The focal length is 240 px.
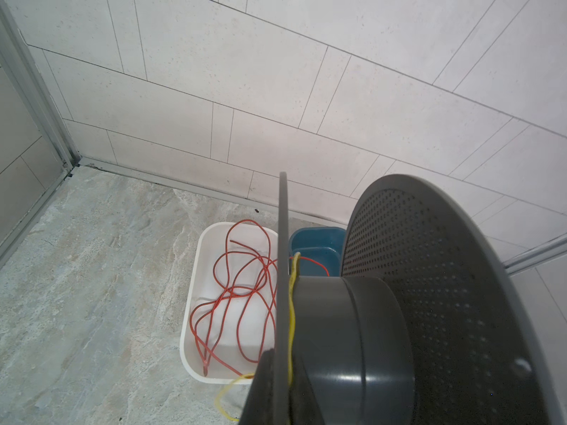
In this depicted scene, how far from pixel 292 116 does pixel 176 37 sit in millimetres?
208

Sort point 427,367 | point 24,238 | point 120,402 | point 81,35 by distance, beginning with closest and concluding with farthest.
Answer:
point 427,367 → point 120,402 → point 81,35 → point 24,238

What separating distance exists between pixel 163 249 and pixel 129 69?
29.3 cm

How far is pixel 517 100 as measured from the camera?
39.8 centimetres

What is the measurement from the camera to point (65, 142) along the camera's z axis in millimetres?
492

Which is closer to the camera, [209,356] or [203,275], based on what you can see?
[209,356]

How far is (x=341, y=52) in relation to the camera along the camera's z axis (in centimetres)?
36.5

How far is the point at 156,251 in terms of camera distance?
439mm

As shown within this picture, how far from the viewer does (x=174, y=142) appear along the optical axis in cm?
49.6

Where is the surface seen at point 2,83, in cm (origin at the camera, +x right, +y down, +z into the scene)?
(-45.1, -19.6, 37.7)

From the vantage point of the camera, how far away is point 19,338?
31.4 cm

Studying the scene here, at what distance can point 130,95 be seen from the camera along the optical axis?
427 millimetres

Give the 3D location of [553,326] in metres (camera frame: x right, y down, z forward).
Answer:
(0.685, 0.270, 0.611)

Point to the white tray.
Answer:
(194, 294)

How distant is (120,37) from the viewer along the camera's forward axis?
36.4 cm

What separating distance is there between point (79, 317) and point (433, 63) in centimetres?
64.2

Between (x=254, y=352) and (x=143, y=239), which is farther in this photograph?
(x=143, y=239)

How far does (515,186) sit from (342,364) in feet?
2.069
